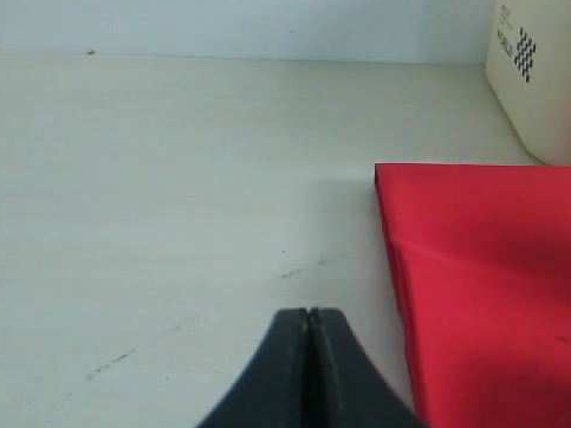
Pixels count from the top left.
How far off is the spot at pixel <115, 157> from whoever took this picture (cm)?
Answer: The camera is 49.8 cm from the spot at pixel <115, 157>.
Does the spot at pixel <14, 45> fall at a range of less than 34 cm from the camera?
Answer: no
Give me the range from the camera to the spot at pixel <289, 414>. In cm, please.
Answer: Somewhere near 8.0 cm.
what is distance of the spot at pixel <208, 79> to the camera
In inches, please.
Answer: The spot at pixel <208, 79> sits about 24.6 in away.
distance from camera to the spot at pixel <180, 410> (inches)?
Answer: That's 11.9 in.
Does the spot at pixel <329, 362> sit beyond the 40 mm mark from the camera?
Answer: yes
